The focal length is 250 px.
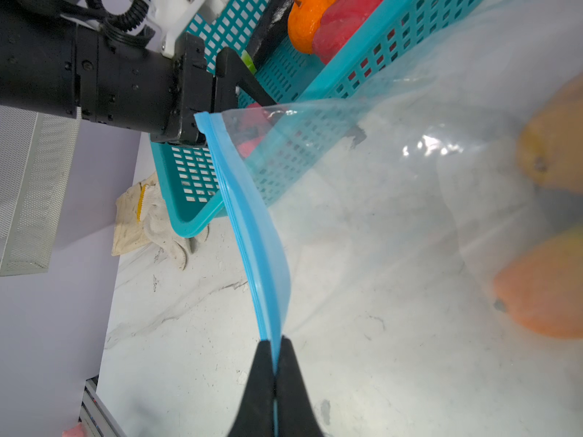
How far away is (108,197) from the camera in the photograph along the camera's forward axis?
0.542 meters

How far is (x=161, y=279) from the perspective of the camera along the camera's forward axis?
1.352 ft

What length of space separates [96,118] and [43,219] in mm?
345

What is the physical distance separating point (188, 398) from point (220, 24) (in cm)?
46.7

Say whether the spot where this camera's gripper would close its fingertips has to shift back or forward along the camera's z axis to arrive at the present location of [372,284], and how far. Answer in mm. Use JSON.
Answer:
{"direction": "forward", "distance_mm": 126}

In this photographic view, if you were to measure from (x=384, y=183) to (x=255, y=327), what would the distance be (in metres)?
0.201

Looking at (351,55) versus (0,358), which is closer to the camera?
(351,55)

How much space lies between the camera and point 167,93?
0.547 ft

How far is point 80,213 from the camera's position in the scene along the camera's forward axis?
1.641 feet

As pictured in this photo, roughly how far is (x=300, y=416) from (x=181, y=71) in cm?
18.6

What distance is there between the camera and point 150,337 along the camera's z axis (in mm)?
403

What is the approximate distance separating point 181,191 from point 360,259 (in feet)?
0.611

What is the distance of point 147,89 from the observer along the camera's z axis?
158mm

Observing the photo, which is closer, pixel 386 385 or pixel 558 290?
pixel 558 290

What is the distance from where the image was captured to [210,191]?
0.272 metres

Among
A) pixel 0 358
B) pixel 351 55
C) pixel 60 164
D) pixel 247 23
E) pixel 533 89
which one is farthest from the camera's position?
pixel 0 358

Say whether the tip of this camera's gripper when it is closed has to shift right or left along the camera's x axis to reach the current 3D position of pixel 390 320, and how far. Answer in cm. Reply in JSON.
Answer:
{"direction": "right", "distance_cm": 8.8}

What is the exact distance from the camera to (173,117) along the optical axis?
0.559ft

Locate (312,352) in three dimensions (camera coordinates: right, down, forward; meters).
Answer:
(0.019, 0.120, 0.242)

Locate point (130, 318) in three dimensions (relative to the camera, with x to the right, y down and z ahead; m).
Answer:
(-0.309, 0.179, 0.451)

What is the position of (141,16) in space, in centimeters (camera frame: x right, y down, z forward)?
(-10.4, -13.1, 15.8)

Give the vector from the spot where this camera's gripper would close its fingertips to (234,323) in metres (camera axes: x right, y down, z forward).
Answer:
(-0.064, 0.075, 0.209)

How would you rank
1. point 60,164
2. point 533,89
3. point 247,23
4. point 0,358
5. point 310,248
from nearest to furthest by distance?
point 533,89 → point 310,248 → point 247,23 → point 60,164 → point 0,358

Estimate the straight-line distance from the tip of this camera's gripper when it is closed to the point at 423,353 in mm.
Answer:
152

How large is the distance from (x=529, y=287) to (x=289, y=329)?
0.622ft

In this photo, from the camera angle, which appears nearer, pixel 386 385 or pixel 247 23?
pixel 386 385

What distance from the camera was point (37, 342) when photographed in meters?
0.453
